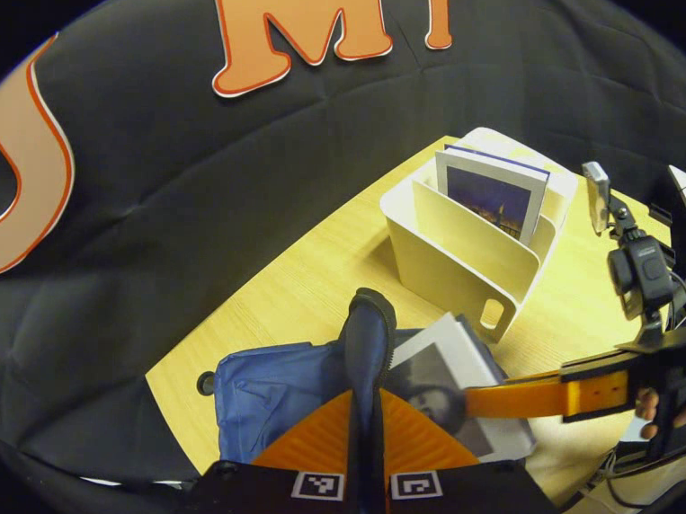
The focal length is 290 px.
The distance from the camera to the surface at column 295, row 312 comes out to 0.528 metres.
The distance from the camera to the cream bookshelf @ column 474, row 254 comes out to 0.441 metres.
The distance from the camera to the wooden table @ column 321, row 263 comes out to 0.592 metres.
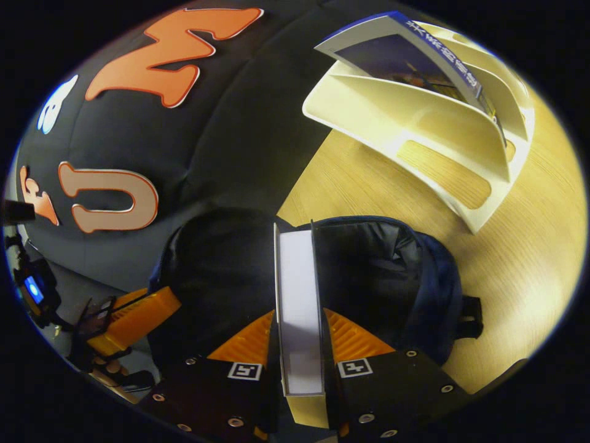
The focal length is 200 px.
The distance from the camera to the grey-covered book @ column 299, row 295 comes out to 0.134 metres.
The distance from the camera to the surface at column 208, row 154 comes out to 0.428 metres.
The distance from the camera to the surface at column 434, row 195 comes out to 0.236 metres.
